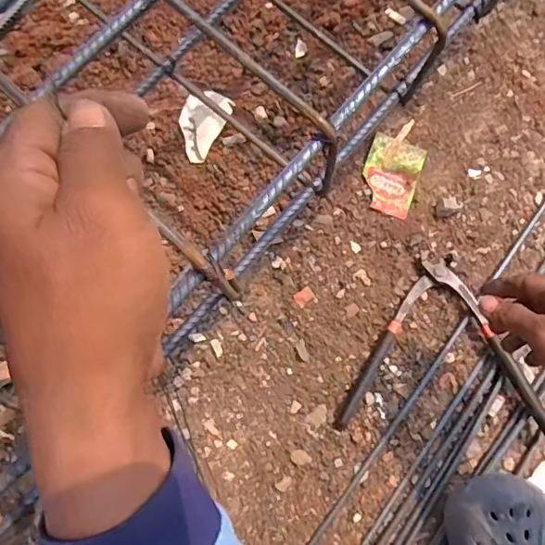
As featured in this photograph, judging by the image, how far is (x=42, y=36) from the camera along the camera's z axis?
656 millimetres

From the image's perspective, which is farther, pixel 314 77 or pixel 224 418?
pixel 314 77

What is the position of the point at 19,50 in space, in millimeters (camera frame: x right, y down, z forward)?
(-318, -279, 654)

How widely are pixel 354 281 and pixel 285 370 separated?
0.412 feet

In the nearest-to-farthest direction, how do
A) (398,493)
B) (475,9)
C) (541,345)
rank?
(541,345), (475,9), (398,493)

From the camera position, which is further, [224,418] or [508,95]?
[508,95]

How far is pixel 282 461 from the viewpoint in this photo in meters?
0.534

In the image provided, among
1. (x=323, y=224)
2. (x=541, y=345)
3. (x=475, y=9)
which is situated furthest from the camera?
(x=323, y=224)

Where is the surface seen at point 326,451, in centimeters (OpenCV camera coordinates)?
(5.6, 18.6, 53.8)

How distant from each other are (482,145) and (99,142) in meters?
0.546

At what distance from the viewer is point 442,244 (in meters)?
0.591

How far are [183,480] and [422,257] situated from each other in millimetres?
440

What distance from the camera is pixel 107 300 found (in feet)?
0.542

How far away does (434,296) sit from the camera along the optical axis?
1.890 feet

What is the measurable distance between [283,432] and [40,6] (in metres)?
0.610

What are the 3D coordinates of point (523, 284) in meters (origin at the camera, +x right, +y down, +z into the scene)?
(0.208, 0.010, 0.431)

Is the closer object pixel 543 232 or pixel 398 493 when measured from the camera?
pixel 398 493

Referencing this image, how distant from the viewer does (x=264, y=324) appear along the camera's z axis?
0.569m

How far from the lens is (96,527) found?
0.172m

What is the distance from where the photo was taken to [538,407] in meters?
0.521

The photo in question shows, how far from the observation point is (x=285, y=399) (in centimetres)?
55.1

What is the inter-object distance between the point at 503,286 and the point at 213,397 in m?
0.304

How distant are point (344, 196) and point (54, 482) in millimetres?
484
